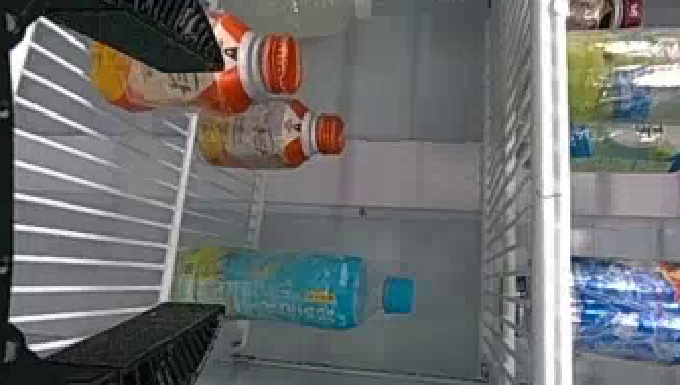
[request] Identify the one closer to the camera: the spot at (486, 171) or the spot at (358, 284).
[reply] spot at (358, 284)
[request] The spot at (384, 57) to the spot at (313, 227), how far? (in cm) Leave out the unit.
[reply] 24.5
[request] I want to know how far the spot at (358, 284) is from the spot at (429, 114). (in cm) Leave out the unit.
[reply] 28.1
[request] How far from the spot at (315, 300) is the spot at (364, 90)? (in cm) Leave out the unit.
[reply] 32.2
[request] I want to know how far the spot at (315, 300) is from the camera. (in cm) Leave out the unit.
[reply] 36.1
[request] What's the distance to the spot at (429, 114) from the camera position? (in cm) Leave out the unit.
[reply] 55.7
